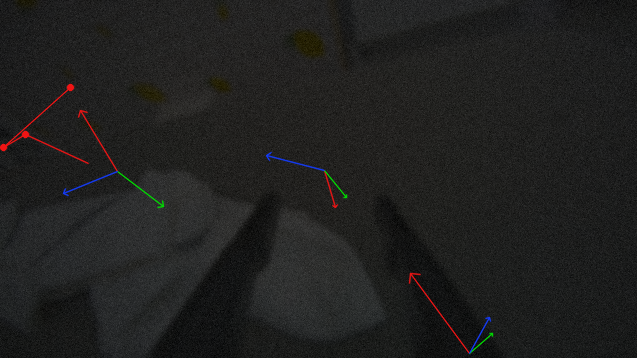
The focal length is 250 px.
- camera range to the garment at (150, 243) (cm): 17.6
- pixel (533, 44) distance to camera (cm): 27.5
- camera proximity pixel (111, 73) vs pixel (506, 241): pixel (506, 241)
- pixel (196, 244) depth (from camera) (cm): 18.4
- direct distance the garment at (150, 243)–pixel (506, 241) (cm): 24.5
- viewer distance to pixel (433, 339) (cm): 5.8
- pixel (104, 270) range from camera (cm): 17.0
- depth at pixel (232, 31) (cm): 71.0
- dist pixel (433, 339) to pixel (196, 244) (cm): 17.3
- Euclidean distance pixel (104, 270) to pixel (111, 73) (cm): 92.1
